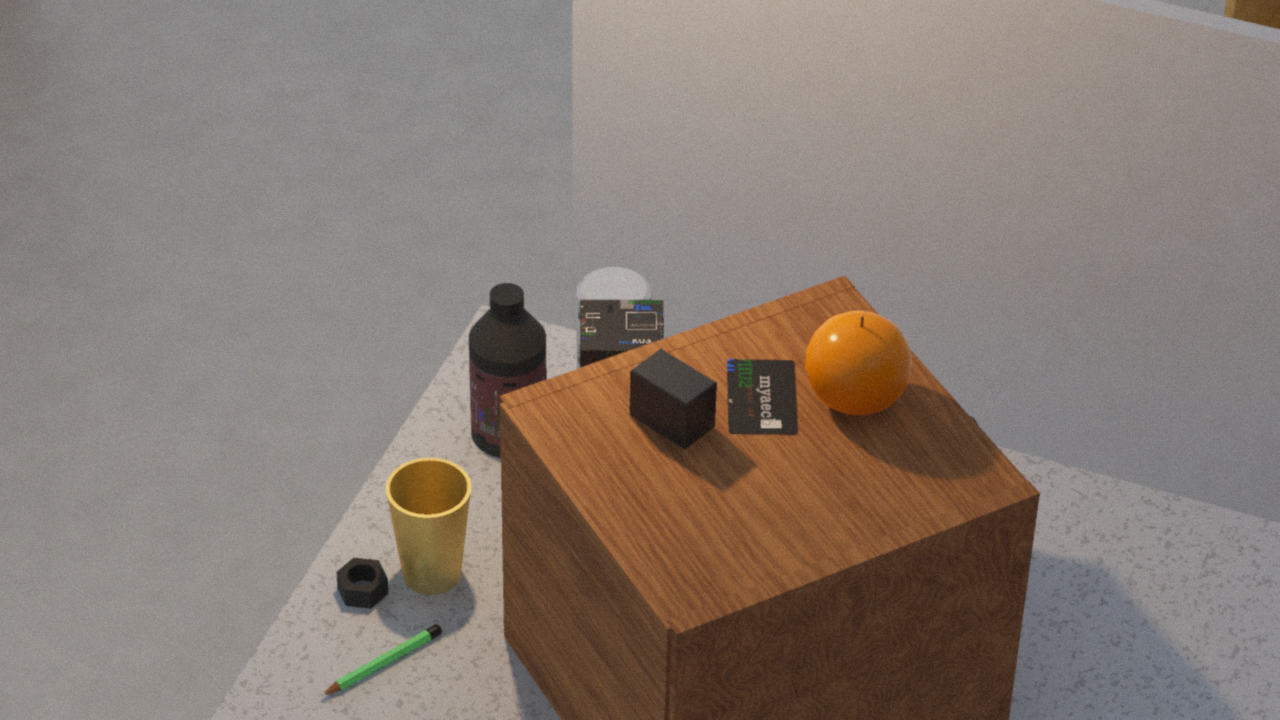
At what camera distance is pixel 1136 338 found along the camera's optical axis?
3.084m

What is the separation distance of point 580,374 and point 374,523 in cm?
33.7

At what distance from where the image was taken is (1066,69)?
291.5 centimetres

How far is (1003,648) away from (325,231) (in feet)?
5.795

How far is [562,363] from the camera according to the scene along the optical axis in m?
2.963

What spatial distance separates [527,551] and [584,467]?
0.444ft

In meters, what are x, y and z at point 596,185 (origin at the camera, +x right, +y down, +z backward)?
(-0.043, -0.174, -3.219)

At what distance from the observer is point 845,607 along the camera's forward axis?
2.431 m

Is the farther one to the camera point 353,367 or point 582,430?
point 353,367

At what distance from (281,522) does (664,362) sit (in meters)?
1.344

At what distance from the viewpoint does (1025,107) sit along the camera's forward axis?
9.710 feet

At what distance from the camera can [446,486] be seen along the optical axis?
2.729 metres

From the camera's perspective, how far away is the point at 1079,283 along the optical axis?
3068 millimetres

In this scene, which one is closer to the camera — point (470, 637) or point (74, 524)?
point (470, 637)

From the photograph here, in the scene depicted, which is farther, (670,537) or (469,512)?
(469,512)

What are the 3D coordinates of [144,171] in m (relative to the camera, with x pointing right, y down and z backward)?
(-0.650, -0.247, -4.231)

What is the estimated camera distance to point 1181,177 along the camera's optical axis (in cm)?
294.4
